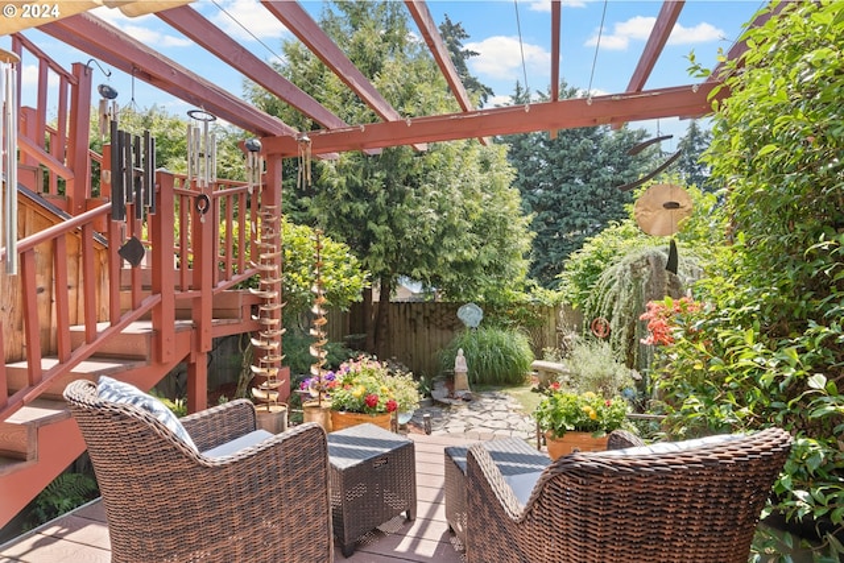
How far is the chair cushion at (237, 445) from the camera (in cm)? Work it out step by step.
Edge pixels: (207, 458), (270, 432)
Actual span ≈ 28.7 cm
Span in the image = √((270 − 207)² + (458 − 432)²) = 68 px
Focal length ≈ 500 px
Depth = focal length × actual span / span in the image = 500 × 28.7 / 68 = 211.0 cm
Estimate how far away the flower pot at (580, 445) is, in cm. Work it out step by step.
Edge pixels: (545, 443), (608, 443)
Actual span ≈ 36.9 cm
Span in the image = 608 − 545 = 63 px
Depth = focal length × actual span / span in the image = 500 × 36.9 / 63 = 292.9 cm
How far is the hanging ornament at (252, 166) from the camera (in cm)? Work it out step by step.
Edge pixels: (248, 138), (252, 194)
Actual span ≈ 37.2 cm
Span in the image = √((252 − 248)² + (194 − 138)²) = 56 px
Depth = focal length × actual span / span in the image = 500 × 37.2 / 56 = 332.1 cm
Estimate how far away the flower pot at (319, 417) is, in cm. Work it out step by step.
Edge pixels: (326, 403), (326, 432)
Actual span ≈ 18.9 cm
Span in the image = 432 − 403 = 29 px
Depth = focal length × actual span / span in the image = 500 × 18.9 / 29 = 325.9 cm
